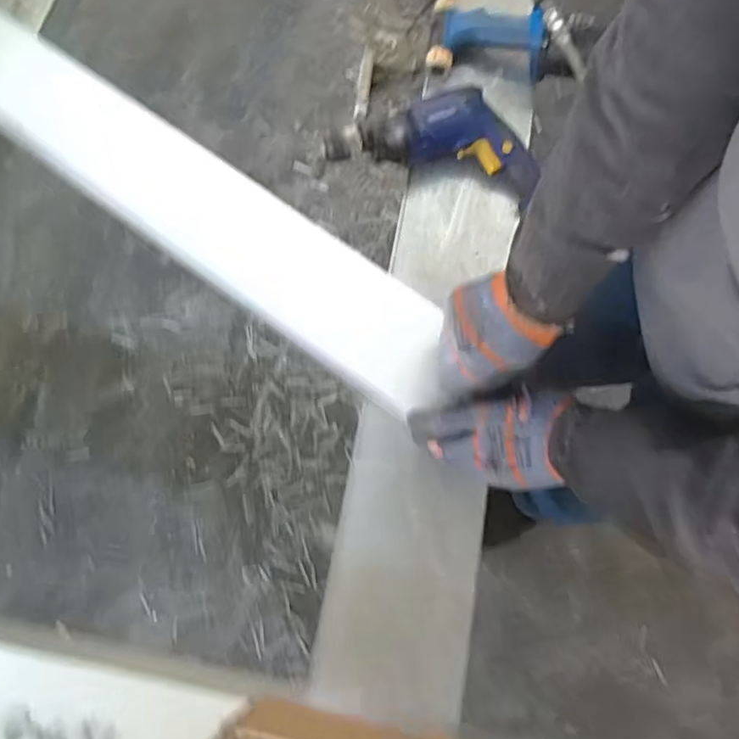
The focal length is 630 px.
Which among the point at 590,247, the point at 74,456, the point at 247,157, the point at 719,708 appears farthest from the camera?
the point at 247,157

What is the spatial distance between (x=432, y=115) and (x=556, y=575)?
94.3 centimetres

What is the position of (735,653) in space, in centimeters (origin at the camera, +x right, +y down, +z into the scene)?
(67.6, 52.1, 121.9)

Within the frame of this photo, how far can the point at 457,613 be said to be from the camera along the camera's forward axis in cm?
63.6

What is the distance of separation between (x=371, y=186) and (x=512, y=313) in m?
1.02

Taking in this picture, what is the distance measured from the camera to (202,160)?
678mm

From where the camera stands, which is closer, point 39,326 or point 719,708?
point 719,708

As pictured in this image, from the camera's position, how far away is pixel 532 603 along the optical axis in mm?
1270

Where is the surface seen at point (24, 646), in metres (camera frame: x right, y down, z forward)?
(-0.302, 0.240, 0.566)

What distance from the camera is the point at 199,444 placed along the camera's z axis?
52.98 inches

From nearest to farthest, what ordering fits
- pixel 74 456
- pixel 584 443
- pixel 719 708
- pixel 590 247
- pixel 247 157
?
pixel 590 247 → pixel 584 443 → pixel 719 708 → pixel 74 456 → pixel 247 157

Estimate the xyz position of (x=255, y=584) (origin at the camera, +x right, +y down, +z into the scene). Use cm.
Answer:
(-22.5, 41.7, 126.9)

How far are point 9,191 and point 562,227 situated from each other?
1432 millimetres

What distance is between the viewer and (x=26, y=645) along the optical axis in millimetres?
567

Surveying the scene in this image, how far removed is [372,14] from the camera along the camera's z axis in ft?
5.26

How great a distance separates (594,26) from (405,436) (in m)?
0.54

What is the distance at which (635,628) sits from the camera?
4.088ft

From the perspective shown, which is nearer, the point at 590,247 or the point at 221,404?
the point at 590,247

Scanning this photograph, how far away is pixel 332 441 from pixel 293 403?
117 mm

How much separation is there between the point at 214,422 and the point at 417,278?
2.435 ft

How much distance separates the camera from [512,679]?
122.8cm

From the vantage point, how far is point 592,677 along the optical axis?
4.028 ft

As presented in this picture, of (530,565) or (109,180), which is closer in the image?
(109,180)
